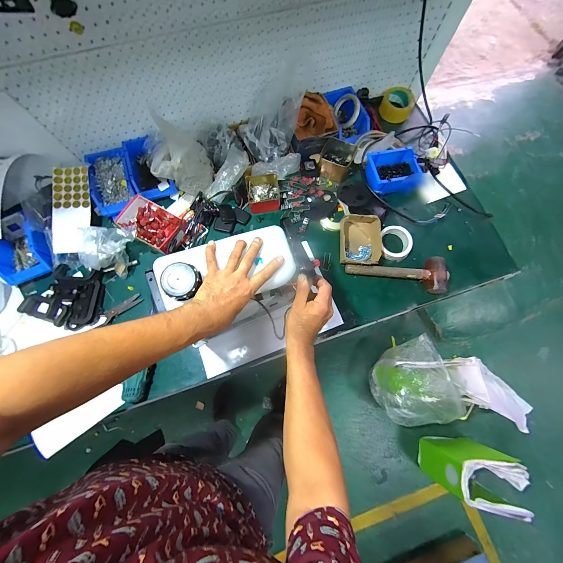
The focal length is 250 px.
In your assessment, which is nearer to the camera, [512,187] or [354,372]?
[354,372]

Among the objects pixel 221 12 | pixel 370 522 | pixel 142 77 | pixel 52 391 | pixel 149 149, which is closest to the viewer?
pixel 52 391

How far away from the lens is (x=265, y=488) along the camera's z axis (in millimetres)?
609

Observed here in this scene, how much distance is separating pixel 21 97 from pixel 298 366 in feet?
2.916

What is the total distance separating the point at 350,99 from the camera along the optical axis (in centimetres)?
85.1

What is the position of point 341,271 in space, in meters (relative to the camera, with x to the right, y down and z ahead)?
(0.178, -0.030, 0.762)

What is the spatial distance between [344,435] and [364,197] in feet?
3.865

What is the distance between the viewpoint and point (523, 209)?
1.504 metres

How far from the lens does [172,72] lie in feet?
2.161

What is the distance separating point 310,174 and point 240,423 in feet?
3.887

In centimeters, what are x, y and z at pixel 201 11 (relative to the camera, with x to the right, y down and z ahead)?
(-17.6, -59.4, 56.0)

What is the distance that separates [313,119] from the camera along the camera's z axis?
2.592 ft

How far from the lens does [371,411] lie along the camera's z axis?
4.318 ft

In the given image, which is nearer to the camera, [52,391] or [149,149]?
[52,391]

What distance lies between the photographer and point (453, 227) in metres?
0.781

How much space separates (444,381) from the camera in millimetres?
1050

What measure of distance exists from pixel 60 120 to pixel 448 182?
114.9 centimetres

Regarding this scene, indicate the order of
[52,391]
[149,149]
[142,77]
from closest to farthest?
[52,391] < [142,77] < [149,149]

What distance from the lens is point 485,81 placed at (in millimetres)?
1737

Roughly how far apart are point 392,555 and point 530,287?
153.1 centimetres

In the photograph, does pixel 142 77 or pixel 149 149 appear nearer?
pixel 142 77

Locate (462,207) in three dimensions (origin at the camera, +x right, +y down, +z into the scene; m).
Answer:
(0.579, -0.236, 0.815)

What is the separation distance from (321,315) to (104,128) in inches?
32.31
